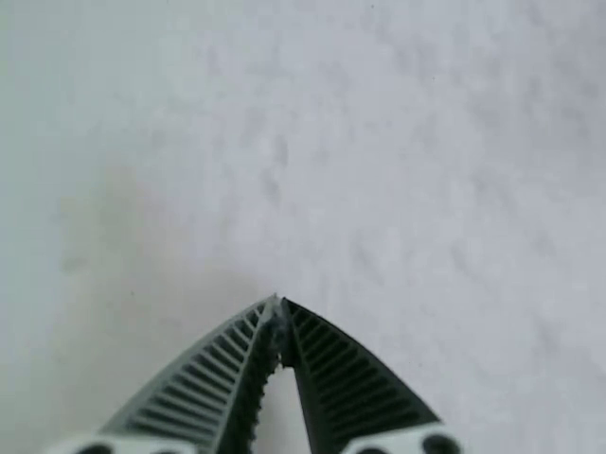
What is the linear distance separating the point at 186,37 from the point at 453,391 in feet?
0.50

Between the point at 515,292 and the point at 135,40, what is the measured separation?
0.16 m

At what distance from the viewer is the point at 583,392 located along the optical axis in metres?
0.12

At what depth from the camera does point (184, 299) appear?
148mm

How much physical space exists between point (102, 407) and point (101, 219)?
65 mm

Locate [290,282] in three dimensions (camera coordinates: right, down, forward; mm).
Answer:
(-1, 20, 142)

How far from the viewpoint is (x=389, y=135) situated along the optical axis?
0.14m

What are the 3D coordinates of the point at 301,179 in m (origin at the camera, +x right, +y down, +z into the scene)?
(0.003, -0.015, 0.147)

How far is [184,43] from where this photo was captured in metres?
0.16

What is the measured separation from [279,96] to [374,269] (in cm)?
6.8

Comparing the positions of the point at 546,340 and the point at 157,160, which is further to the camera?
the point at 157,160

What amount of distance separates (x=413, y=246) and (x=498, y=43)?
7.2 cm

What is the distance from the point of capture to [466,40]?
0.14 m

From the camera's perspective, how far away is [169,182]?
15.6 centimetres

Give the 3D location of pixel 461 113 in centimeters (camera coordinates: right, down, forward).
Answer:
(5.4, -3.5, 14.0)

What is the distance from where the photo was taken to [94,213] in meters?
0.16

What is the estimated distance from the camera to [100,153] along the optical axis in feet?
0.53

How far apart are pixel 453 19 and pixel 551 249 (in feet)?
0.27

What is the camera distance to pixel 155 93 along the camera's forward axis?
0.530 ft
